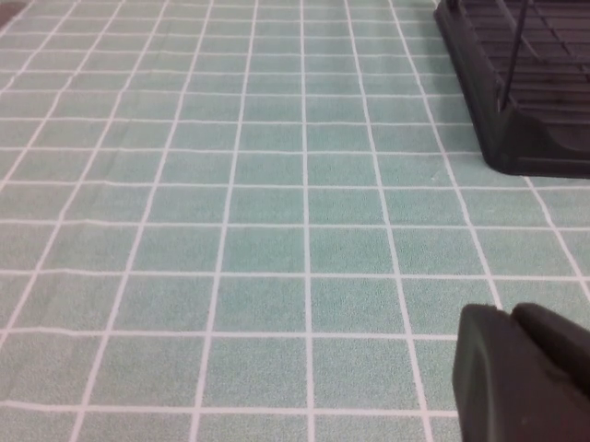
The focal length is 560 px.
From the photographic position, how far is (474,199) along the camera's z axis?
14.58 inches

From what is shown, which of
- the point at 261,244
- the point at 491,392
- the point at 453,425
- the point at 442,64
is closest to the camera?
the point at 491,392

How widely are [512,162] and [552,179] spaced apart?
3.0cm

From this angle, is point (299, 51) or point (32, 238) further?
point (299, 51)

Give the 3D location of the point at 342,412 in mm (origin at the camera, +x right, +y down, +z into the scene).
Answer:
(24, 84, 254)

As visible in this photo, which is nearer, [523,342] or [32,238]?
[523,342]

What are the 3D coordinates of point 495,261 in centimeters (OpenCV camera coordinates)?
(11.9, 1.9, 32.3)

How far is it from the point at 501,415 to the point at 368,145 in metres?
0.37

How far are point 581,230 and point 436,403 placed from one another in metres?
0.16

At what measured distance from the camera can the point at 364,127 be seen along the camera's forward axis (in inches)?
17.78

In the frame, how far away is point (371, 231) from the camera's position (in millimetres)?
351

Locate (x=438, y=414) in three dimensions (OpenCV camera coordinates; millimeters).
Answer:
(66, 83, 251)

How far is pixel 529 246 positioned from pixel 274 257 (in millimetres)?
151

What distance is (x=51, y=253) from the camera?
1.155 ft

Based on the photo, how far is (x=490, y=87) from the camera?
16.43 inches

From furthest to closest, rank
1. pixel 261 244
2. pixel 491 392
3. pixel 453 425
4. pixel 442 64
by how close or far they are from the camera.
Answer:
pixel 442 64
pixel 261 244
pixel 453 425
pixel 491 392

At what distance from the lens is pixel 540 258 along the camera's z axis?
0.32m

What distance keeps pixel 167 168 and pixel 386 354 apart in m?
0.23

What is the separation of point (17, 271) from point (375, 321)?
0.709ft

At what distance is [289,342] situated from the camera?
28.7cm

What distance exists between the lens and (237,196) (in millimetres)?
388

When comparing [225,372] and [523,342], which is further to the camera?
[225,372]

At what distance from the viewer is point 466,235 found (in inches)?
13.50
